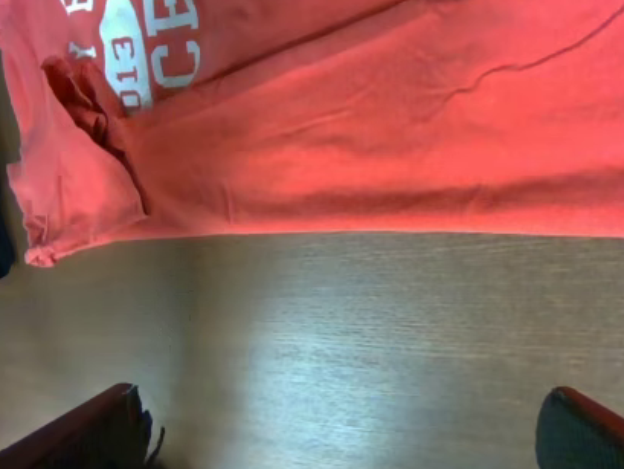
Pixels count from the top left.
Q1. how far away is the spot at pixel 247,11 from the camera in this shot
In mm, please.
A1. 307 mm.

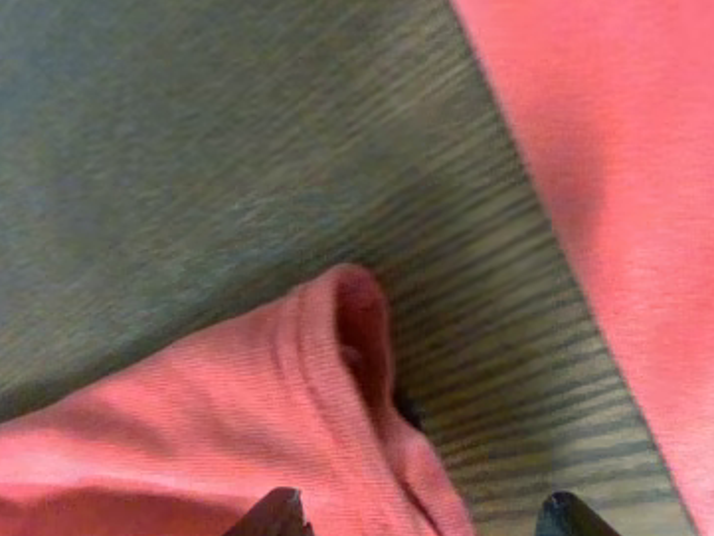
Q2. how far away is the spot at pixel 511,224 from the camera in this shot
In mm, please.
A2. 114 mm.

